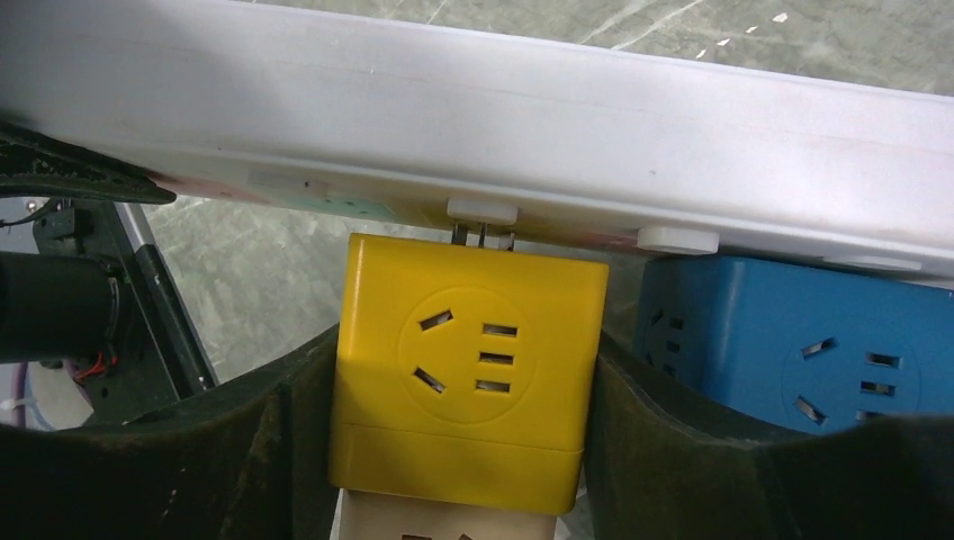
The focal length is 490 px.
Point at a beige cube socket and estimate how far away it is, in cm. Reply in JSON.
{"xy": [379, 516], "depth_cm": 11.6}
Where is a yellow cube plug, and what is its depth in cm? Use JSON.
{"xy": [468, 338], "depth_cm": 10.8}
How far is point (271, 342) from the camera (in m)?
0.27
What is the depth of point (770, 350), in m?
0.11
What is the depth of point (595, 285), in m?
0.11
